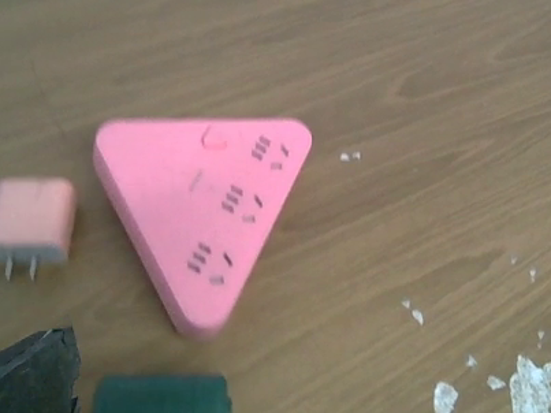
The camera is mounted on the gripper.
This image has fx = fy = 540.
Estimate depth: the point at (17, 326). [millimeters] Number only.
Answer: 310
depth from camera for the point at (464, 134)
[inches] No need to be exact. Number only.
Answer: 16
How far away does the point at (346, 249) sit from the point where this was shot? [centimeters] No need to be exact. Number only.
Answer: 35
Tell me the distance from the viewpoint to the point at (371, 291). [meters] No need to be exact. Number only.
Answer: 0.34
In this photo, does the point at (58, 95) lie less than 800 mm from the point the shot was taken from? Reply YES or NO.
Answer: YES.
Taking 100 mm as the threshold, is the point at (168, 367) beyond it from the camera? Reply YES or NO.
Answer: YES.
